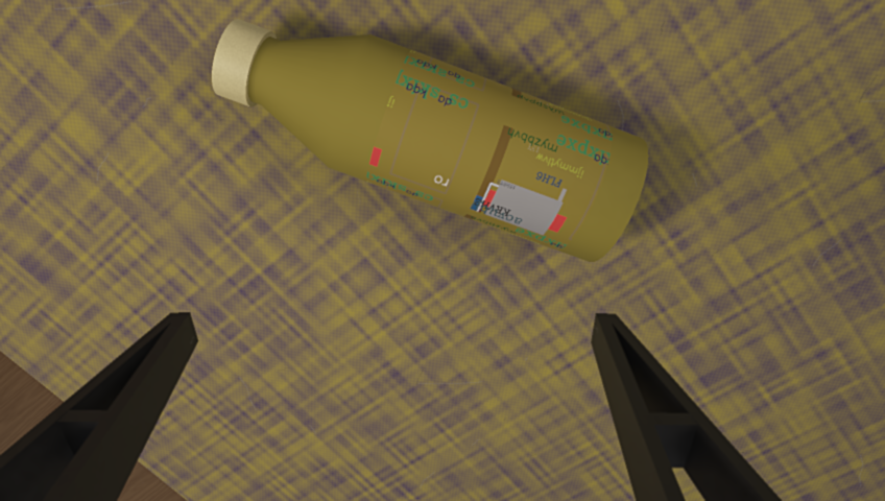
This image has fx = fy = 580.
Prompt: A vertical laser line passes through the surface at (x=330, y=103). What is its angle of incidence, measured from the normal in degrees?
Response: 24°.

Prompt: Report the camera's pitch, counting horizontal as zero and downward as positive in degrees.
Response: 66°.

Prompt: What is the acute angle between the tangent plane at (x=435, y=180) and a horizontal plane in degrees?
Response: 22°.

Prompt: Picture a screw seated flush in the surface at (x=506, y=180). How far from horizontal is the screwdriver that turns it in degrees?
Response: 90°.

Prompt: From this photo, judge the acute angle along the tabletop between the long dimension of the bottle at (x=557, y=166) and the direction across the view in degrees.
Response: 20°.

